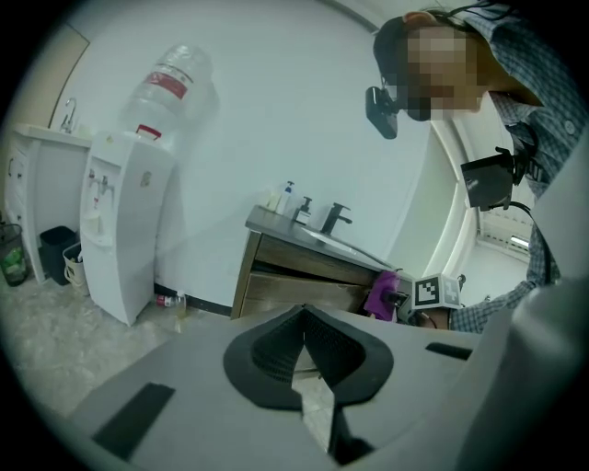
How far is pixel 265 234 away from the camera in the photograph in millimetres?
246

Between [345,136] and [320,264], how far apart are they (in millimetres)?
795

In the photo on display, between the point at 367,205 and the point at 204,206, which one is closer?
the point at 204,206

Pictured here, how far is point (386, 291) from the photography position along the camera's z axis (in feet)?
1.079

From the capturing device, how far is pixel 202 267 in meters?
0.669

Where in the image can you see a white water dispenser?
[120, 230]

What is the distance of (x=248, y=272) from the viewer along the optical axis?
255 millimetres

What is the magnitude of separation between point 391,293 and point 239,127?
90.0cm

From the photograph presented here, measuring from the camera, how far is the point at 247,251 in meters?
0.245

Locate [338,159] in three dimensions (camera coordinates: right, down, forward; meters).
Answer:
(0.221, -0.435, 0.728)

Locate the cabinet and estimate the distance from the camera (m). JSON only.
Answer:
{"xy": [294, 281], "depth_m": 0.293}

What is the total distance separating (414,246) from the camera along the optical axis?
1212 mm

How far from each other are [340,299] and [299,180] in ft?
1.937

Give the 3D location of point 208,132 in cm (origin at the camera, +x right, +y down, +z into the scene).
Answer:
(-44.6, -50.1, 51.7)

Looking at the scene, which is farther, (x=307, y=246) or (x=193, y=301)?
(x=193, y=301)

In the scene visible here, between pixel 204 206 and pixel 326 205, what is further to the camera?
pixel 326 205

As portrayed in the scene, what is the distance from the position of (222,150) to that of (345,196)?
28.26 inches

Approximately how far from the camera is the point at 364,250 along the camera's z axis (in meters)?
0.967

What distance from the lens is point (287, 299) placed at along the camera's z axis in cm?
30.3
